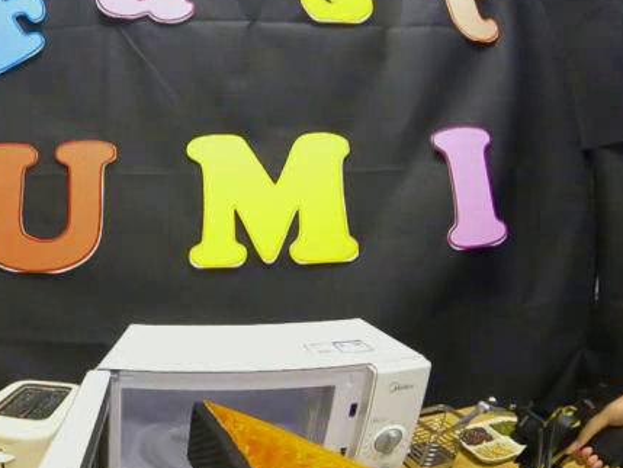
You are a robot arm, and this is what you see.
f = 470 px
The surface at (281, 160) — depth? Roughly is fine. Don't use digits. Ninety-four centimetres
camera to the surface at (420, 231) distance pls
Roughly is fine. Don't use digits. Ninety-nine centimetres
how far away is the surface at (291, 337) from the camera in this shot
Roughly is fine. Don't use digits. Sixty-nine centimetres
how far is it the surface at (48, 117) to the surface at (291, 337)
Roughly is fine. Don't use digits. Sixty-eight centimetres
What's the depth of the surface at (426, 153) in this frame? Roughly is fine. Don't use digits. One hundred one centimetres
I'd like to know how much farther the surface at (400, 18) is than the surface at (48, 117) from where the camera is. Roughly is fine. Don't use digits. Twenty-three centimetres
Estimate how far from the lens the surface at (334, 19) is. Roughly is fine. Don't use digits. Ninety-nine centimetres
Report the point-to-point distance between the surface at (334, 19) and the surface at (281, 160). Roughly is fine. Don't use digits. Forty-one centimetres
